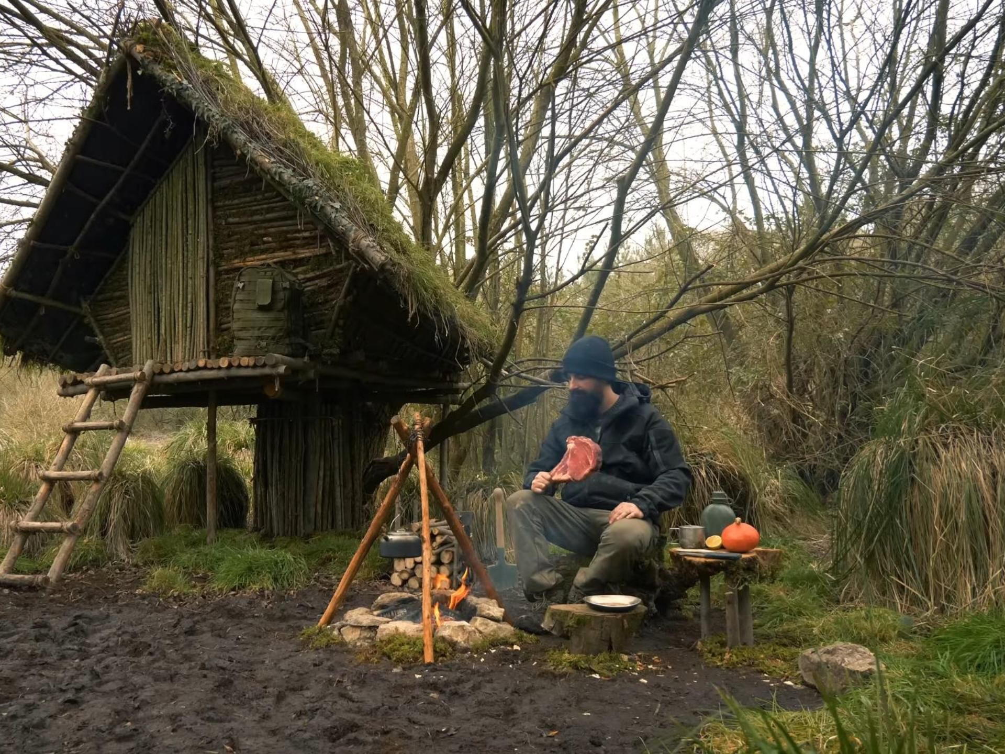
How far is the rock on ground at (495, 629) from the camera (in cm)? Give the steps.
Edges: (469, 622), (515, 632)
Real size ≈ 28.1 cm
Size in pixels = √((515 − 469)² + (632 − 622)²) = 47 px
Focal length ≈ 870 px
Distance from the camera = focal length × real size ÷ size in pixels = 870 × 28.1 ÷ 47 = 520.1 cm
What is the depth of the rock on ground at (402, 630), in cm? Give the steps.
Edges: (376, 630), (422, 628)
Real size ≈ 27.0 cm
Size in pixels = √((422 − 376)² + (630 − 628)²) = 46 px
Distance from the camera = focal length × real size ÷ size in pixels = 870 × 27.0 ÷ 46 = 510.7 cm
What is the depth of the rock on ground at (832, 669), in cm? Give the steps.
Edges: (802, 677), (876, 659)
Real size ≈ 34.7 cm
Size in pixels = √((876 − 802)² + (677 − 659)²) = 76 px
Distance from the camera = focal length × real size ÷ size in pixels = 870 × 34.7 ÷ 76 = 397.2 cm
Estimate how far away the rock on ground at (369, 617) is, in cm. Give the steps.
Edges: (342, 616), (392, 619)
Real size ≈ 30.7 cm
Size in pixels = √((392 − 342)² + (619 − 616)²) = 50 px
Distance from the camera = focal length × real size ÷ size in pixels = 870 × 30.7 ÷ 50 = 534.2 cm
